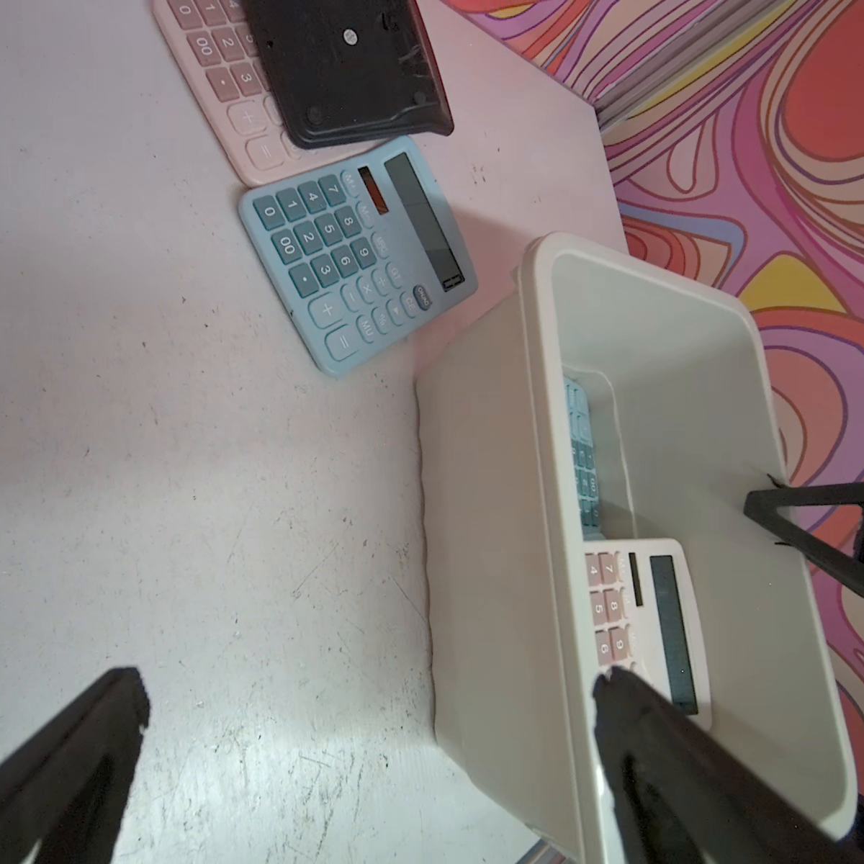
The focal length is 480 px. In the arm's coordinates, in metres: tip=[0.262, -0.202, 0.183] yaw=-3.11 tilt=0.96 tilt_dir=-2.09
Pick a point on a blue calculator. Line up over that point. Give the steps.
Blue calculator: at (356, 235)
Going straight down, the gripper lands at: (146, 633)
Offset right in the image ≈ 0.099 m
Offset up in the image ≈ 0.234 m
Image right, in the arm's axes = (cos(yaw), sin(yaw)) = (cos(-3.11), sin(-3.11)) = (-1.000, -0.032)
Image up, in the arm's axes = (-sin(yaw), cos(yaw)) = (0.032, -1.000)
Move = offset right · image right + offset up · image up = 0.099 · (-1.000, -0.032) + 0.234 · (0.032, -1.000) = (-0.092, -0.237) m
Target = tip + move = (0.262, -0.202) + (-0.092, -0.237) = (0.170, -0.439) m
Length of the move = √((-0.092)² + (-0.237)²) = 0.254 m
Lined up before moving (within 0.02 m)? 0.254 ≥ 0.02, so no
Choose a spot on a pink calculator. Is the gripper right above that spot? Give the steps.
Pink calculator: at (207, 34)
Going straight down, the gripper lands at: (146, 633)
Offset right in the image ≈ -0.009 m (measured parallel to the ground, though from here the point appears right of the landing spot)
Offset up in the image ≈ 0.335 m
Image right, in the arm's axes = (cos(yaw), sin(yaw)) = (cos(-3.11), sin(-3.11)) = (-1.000, -0.032)
Image up, in the arm's axes = (-sin(yaw), cos(yaw)) = (0.032, -1.000)
Move = offset right · image right + offset up · image up = -0.009 · (-1.000, -0.032) + 0.335 · (0.032, -1.000) = (0.020, -0.335) m
Target = tip + move = (0.262, -0.202) + (0.020, -0.335) = (0.282, -0.537) m
Length of the move = √(0.020² + (-0.335)²) = 0.336 m
Lined up (within 0.02 m)? 0.336 ≥ 0.02, so no
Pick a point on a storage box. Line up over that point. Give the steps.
Storage box: at (658, 343)
Going straight down, the gripper lands at: (146, 633)
Offset right in the image ≈ 0.318 m
Offset up in the image ≈ 0.185 m
Image right, in the arm's axes = (cos(yaw), sin(yaw)) = (cos(-3.11), sin(-3.11)) = (-1.000, -0.032)
Image up, in the arm's axes = (-sin(yaw), cos(yaw)) = (0.032, -1.000)
Move = offset right · image right + offset up · image up = 0.318 · (-1.000, -0.032) + 0.185 · (0.032, -1.000) = (-0.312, -0.195) m
Target = tip + move = (0.262, -0.202) + (-0.312, -0.195) = (-0.050, -0.397) m
Length of the move = √((-0.312)² + (-0.195)²) = 0.368 m
Lined up before moving (within 0.02 m)? 0.368 ≥ 0.02, so no
